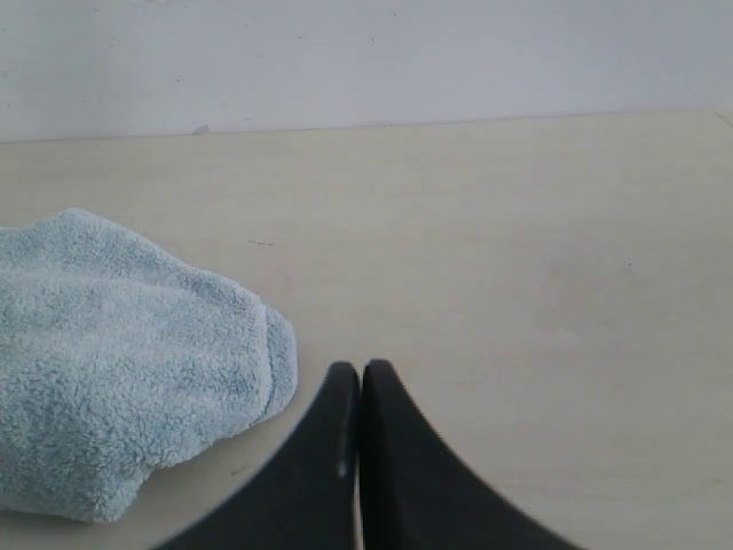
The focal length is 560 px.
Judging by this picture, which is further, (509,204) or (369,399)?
(509,204)

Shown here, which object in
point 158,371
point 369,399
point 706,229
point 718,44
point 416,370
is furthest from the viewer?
point 718,44

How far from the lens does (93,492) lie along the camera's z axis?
0.246m

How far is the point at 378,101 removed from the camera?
64.7 centimetres

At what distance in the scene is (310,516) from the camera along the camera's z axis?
6.5 centimetres

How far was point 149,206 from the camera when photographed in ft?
1.743

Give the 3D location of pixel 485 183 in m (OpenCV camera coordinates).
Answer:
(0.113, -0.064, 0.530)

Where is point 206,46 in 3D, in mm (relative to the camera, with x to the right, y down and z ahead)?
(-170, -221, 611)

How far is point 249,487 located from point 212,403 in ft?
0.710

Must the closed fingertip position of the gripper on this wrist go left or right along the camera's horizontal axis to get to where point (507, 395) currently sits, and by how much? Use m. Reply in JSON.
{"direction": "right", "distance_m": 0.083}

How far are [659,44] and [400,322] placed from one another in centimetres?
44.7

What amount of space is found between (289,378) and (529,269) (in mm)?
199

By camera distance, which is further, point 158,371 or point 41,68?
point 41,68

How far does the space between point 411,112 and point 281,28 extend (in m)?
0.171

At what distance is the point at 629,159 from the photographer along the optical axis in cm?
55.3

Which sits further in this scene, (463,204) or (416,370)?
(463,204)

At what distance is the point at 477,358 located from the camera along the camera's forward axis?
13.82 inches

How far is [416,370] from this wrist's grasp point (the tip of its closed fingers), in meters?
0.231

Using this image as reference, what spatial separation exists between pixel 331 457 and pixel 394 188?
1.517 ft

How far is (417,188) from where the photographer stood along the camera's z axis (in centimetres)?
53.0

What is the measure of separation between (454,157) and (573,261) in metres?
0.198

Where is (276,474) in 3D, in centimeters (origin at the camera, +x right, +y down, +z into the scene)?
(-1.2, 2.9, 7.5)

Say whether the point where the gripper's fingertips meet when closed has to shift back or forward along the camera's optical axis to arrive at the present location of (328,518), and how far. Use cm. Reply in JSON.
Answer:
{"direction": "back", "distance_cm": 5.6}

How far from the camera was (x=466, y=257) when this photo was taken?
0.436m

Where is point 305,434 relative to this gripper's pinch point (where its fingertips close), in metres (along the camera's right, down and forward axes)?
(-0.008, -0.004, -0.034)

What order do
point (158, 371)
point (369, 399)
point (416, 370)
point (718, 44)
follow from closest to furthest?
point (369, 399), point (158, 371), point (416, 370), point (718, 44)

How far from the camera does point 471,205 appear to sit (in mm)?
497
